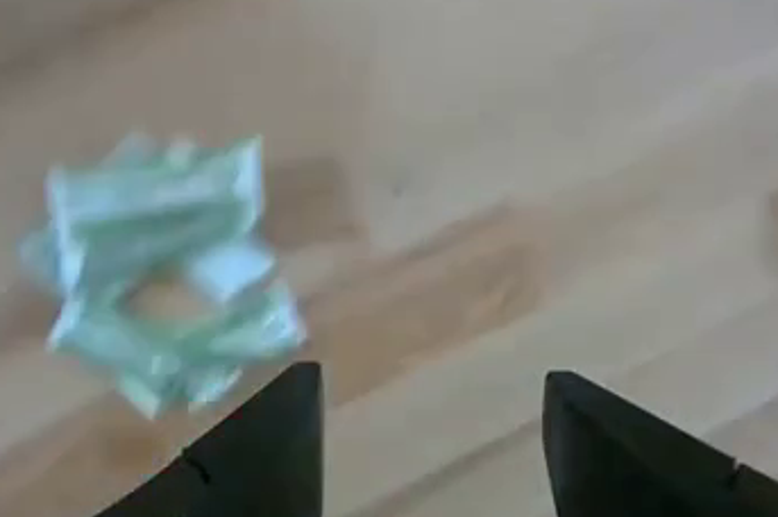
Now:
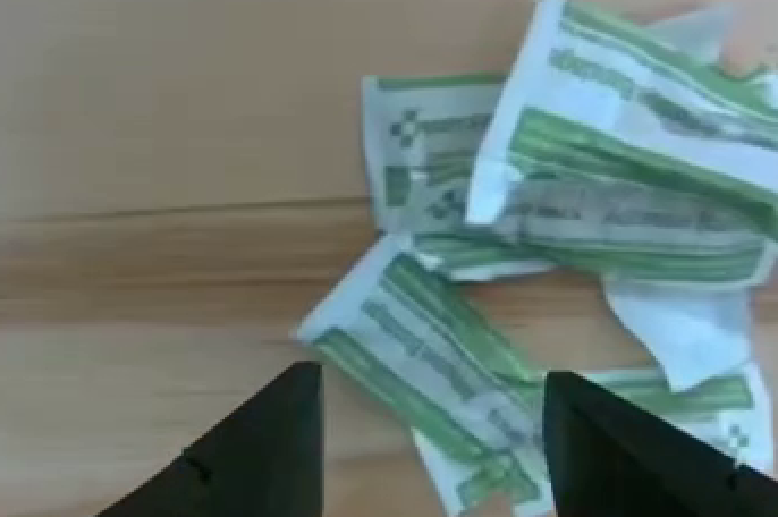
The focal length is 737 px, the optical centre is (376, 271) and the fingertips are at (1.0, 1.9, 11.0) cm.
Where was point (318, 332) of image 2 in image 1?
[56, 347]
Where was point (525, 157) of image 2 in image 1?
[81, 239]
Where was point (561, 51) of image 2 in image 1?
[73, 190]
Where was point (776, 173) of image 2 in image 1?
[194, 193]
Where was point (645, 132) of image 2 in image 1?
[128, 204]
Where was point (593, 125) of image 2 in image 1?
[107, 211]
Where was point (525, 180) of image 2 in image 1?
[87, 249]
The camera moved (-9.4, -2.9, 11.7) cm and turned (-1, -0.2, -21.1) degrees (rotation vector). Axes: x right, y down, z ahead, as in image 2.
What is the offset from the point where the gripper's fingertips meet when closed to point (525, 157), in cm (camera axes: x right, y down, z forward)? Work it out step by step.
In image 1: (81, 239)
Lens distortion: small
Corrected for the turn = (81, 239) rotated by (1, 0.2, 21.1) degrees = (117, 123)
Shift in x = 117 - 525 = -408 px
Pixels from centre = 117 - 376 = -259 px
Depth = (focal length * move right - pixels from centre * move ahead) / shift = (737 * (-9.4) - (-259) * 11.7) / (-408) = (-6927.8 - (-3030.3)) / (-408) = -3897.5 / (-408) = 9.6 cm
Right of the camera = (x - centre x) * depth / focal length = (525 - 376) * 9.6 / 737 = 1.9 cm
Down from the camera = (y - centre y) * depth / focal length = (157 - 271) * 9.6 / 737 = -1.5 cm
Offset = (right, down, depth) - fingertips = (1.9, -1.5, 9.6) - (1.0, 1.9, 11.0) = (0.9, -3.4, -1.4) cm
If I closed now, would that point be between the fingertips? no
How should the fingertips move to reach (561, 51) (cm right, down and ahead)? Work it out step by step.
In image 1: (73, 190)
Lens distortion: small
Corrected for the turn = (73, 190) rotated by (1, 0.2, 21.1) degrees = (127, 74)
Shift in x = 127 - 561 = -434 px
Pixels from centre = 127 - 376 = -249 px
Depth = (focal length * move right - pixels from centre * move ahead) / shift = (737 * (-9.4) - (-249) * 11.7) / (-434) = (-6927.8 - (-2913.3)) / (-434) = -4014.5 / (-434) = 9.2 cm
Right of the camera = (x - centre x) * depth / focal length = (561 - 376) * 9.2 / 737 = 2.3 cm
Down from the camera = (y - centre y) * depth / focal length = (51 - 271) * 9.2 / 737 = -2.7 cm
Offset = (right, down, depth) - fingertips = (2.3, -2.7, 9.2) - (1.0, 1.9, 11.0) = (1.3, -4.6, -1.8) cm
If I closed now, would that point be between the fingertips? no
